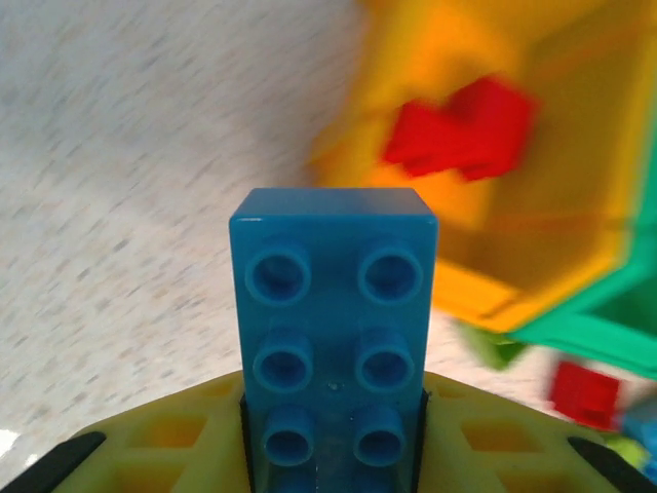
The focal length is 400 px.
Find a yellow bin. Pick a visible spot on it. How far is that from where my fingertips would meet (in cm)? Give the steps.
Where the fingertips would meet: at (333, 392), depth ≈ 9.3 cm
Yellow bin: at (532, 235), depth ≈ 19.5 cm
Forward = object depth - fingertip depth = 19.5 - 9.3 = 10.2 cm
Right of the fingertips ≈ 9.9 cm
Down from the fingertips ≈ -3.9 cm
Distance = √(forward² + right² + down²) = √(10.2² + 9.9² + (-3.9)²) = 14.7 cm
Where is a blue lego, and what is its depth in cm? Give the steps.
Pixel: (334, 262)
Edges: (240, 340), (425, 340)
Apparent span = 425 - 240 = 185 px
Actual span ≈ 3.3 cm
Depth = focal length × actual span / apparent span = 400 × 3.3 / 185 = 7.1 cm
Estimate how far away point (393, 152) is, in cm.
19.1
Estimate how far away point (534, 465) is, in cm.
5.7
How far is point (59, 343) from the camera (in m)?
0.168
